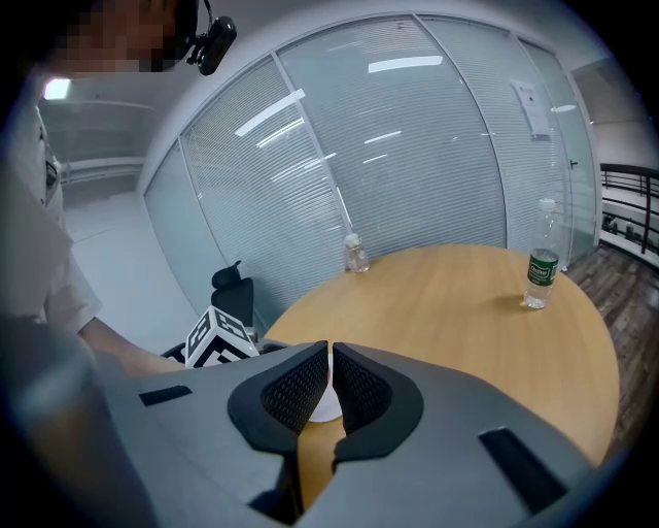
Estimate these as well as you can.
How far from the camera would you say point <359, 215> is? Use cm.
approximately 87cm
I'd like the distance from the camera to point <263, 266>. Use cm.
approximately 112cm
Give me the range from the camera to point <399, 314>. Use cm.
approximately 39cm
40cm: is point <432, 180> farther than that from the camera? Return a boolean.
true
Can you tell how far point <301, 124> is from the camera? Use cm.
approximately 74cm
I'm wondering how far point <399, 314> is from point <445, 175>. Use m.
approximately 0.85m
